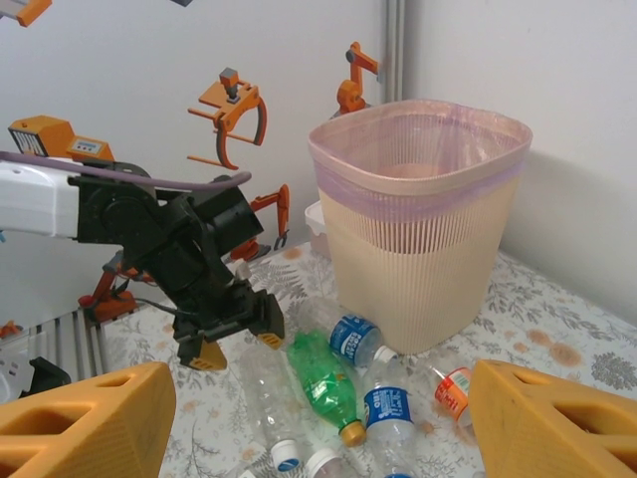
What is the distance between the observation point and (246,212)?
39.9cm

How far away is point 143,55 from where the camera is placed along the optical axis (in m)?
0.611

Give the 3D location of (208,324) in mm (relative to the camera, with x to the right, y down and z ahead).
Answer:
(-120, 93, 422)

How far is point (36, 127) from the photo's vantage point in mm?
581

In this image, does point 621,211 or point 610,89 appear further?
point 621,211

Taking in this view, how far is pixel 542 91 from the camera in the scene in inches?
25.26

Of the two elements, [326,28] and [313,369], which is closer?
[313,369]

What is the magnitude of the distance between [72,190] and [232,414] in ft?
1.183

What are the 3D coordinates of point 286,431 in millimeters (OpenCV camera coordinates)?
(-42, 245, 494)

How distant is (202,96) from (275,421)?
53.9 cm

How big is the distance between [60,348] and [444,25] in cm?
91.8

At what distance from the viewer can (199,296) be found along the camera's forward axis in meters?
0.400

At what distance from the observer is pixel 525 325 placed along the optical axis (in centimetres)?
61.0

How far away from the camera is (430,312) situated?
21.07 inches

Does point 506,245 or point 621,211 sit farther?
point 506,245

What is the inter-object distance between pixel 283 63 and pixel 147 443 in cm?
74.9

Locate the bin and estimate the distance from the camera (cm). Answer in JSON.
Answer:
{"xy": [413, 254], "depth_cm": 47.3}

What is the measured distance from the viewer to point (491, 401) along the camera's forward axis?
3.29 inches
